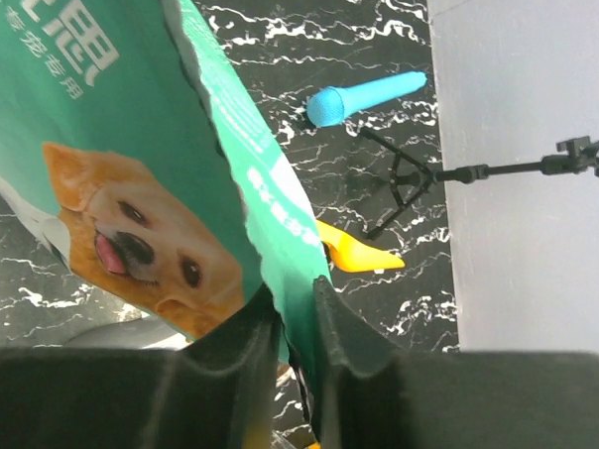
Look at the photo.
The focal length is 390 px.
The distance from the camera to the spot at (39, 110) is 15.0 cm.
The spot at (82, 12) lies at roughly 11.3 cm from the camera.
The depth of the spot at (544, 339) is 60.9 cm.
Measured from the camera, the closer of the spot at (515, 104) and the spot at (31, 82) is the spot at (31, 82).
